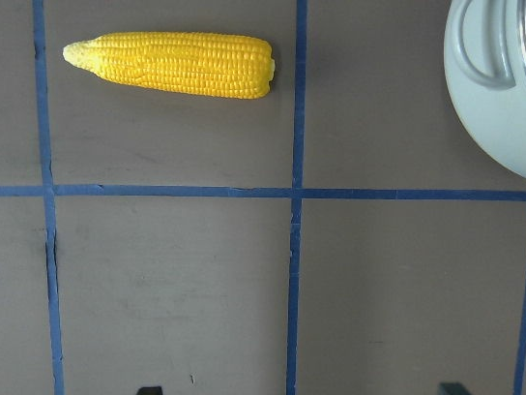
- What is the true length of the corn at (171, 64), not its size in pixels (cm)? Round it. Tell me briefly.
- I'd guess 18 centimeters.
- Is the corn at (171, 64)'s width under 9 centimeters? True or false?
- true
